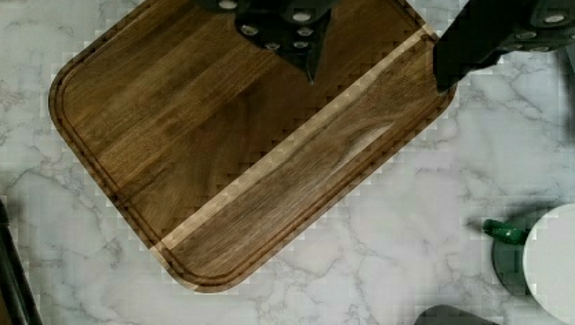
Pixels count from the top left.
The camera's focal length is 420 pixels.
[request] how far is point (345, 198) from point (28, 203) in real life
[reply] 35 cm.
[request] What's the z-distance of point (275, 95) from the camera?
[reply] 48 cm.
[request] How far does point (557, 81) lie from the point of view of this shot?
[reply] 48 cm.
[request] Say how far point (557, 81) is from point (160, 61).
[reply] 45 cm.
[request] What's the distance to point (160, 61) from the camera position?
[reply] 49 cm.
[request] Depth estimate for point (327, 139), please.
[reply] 47 cm.
